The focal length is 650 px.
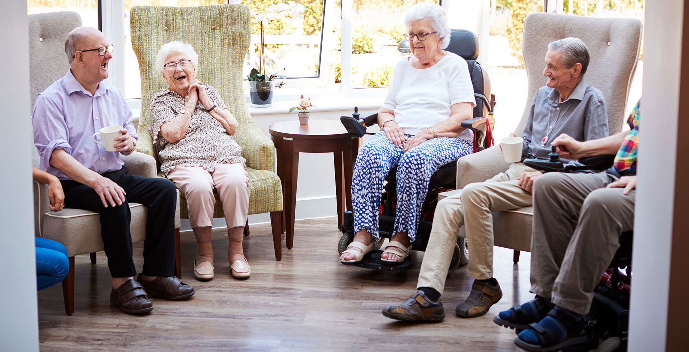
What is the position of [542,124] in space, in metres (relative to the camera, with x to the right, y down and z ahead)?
(0.83, -0.22, 2.70)

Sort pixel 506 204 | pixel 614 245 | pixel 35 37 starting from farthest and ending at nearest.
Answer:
pixel 35 37, pixel 506 204, pixel 614 245

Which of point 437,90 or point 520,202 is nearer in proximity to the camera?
point 520,202

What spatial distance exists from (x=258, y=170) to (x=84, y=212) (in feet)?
3.01

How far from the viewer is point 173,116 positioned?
305 centimetres

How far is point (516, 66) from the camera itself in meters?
4.72

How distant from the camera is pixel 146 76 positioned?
3.30 metres

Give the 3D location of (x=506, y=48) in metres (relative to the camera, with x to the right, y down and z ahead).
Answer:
(1.16, -0.91, 4.62)

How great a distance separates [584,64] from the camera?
258cm

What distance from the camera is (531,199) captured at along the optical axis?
2.44m

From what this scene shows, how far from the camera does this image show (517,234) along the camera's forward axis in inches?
95.1

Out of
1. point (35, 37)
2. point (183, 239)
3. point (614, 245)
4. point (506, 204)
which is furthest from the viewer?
point (183, 239)

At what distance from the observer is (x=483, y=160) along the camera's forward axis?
2.72 meters

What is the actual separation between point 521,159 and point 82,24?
2117mm

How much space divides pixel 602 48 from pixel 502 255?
44.2 inches

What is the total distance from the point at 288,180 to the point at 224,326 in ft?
3.46

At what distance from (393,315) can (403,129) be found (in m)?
1.04

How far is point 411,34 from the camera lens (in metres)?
3.12

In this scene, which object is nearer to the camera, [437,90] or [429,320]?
[429,320]

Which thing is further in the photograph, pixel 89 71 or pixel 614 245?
pixel 89 71

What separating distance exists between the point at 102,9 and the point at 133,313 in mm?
2075

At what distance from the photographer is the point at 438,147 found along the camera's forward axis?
2871 millimetres

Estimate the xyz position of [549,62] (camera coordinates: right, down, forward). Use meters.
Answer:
(0.82, -0.45, 2.59)
